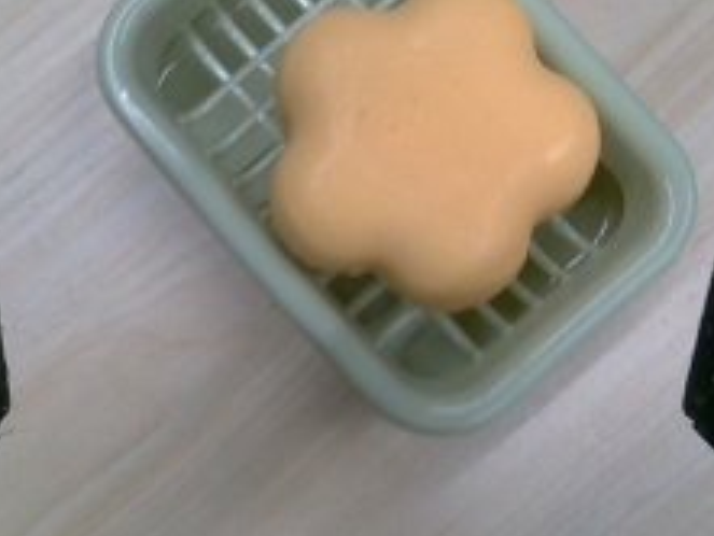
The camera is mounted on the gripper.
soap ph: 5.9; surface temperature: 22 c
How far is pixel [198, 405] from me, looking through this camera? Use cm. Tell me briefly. Around 17.7 centimetres.
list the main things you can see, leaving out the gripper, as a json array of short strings ["orange flower-shaped soap", "green soap dish", "light wood-grain surface"]
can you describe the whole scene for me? a pale orange, flower-shaped piece that looks like soap sits in a light green dish with a slatted rack. the dish rests at an angle on a pale wood-grain surface, and dark gripper tips show at the left and right edges.
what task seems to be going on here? maybe placing or picking up soap
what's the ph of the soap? 5.9
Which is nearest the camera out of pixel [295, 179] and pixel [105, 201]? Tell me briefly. I'd say pixel [295, 179].
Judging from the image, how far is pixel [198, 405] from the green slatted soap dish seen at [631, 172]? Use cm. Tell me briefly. Just about 11.6 centimetres.
